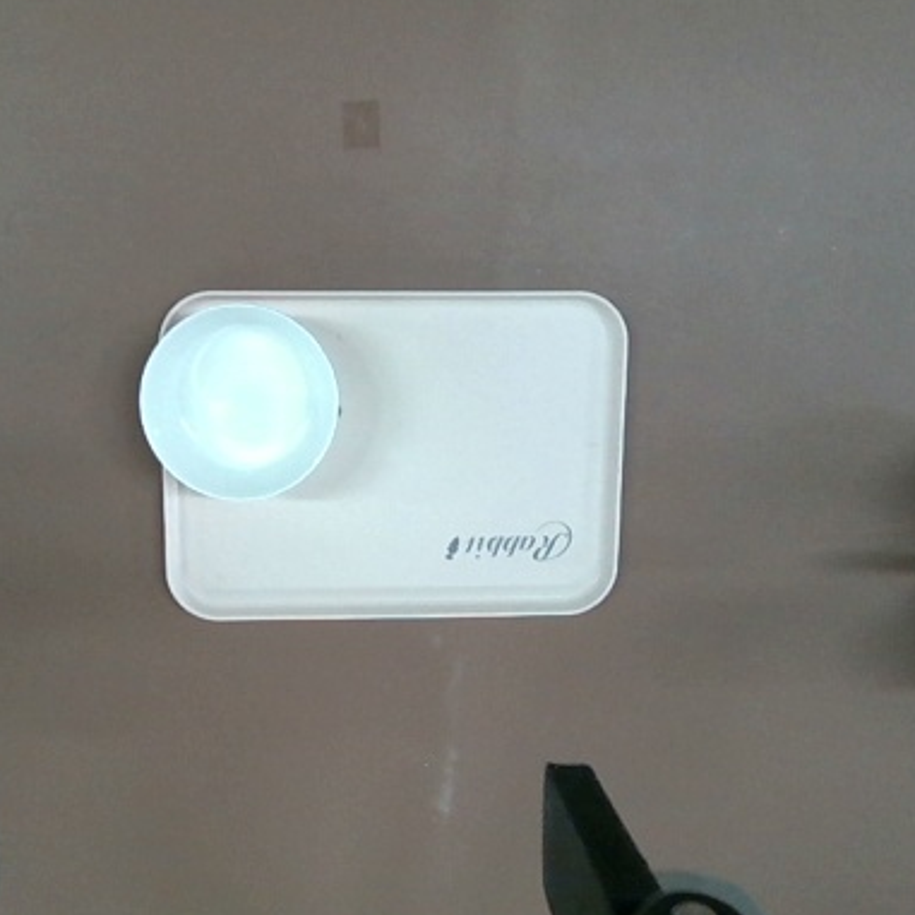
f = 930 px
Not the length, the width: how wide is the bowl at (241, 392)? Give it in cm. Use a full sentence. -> The width across the bowl at (241, 392) works out to 12.0 cm.
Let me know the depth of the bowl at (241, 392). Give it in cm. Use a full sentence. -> The camera's distance to the bowl at (241, 392) comes out to 59.4 cm.
